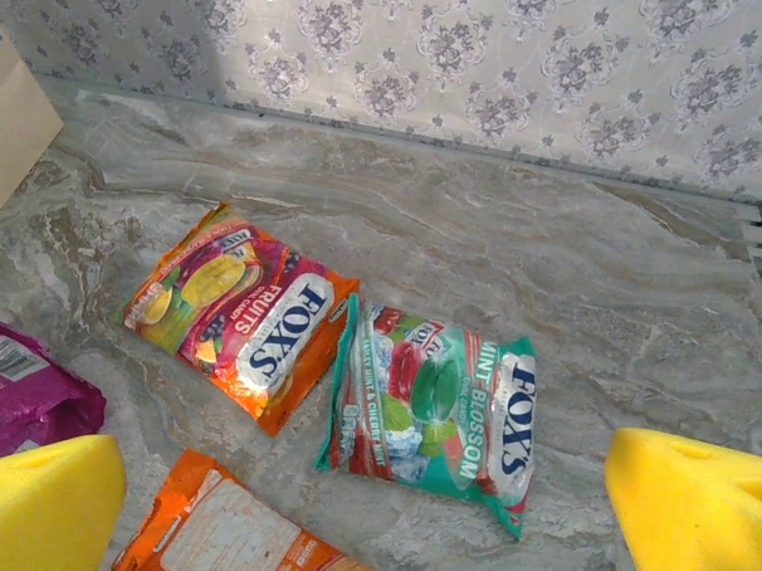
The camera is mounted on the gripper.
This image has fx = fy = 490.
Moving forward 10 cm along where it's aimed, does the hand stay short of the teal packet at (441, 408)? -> Yes.
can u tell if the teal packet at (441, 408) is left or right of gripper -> Right, no doubt.
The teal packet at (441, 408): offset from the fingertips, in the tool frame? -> The gripper should go 5.1 cm right, 14.2 cm down and 17.7 cm forward.
